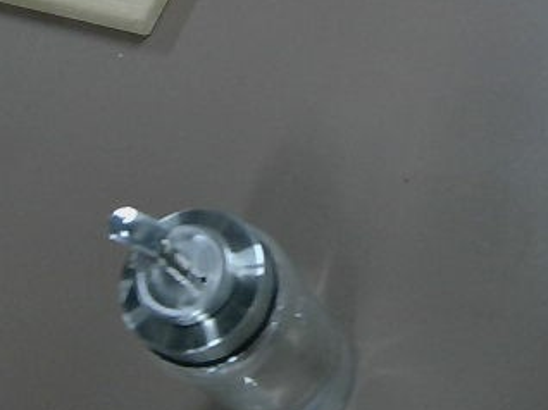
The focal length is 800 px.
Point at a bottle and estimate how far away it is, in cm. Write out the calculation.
Position in the image: (212, 295)
Edges: (171, 369), (285, 256)
Apparent size = √((285 - 171)² + (369 - 256)²) = 161 px
Actual size ≈ 5.4 cm
Distance from the camera = focal length × actual size / apparent size = 800 × 5.4 / 161 = 26.8 cm
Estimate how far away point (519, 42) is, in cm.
48.6
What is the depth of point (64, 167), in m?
0.485
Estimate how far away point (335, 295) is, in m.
0.427
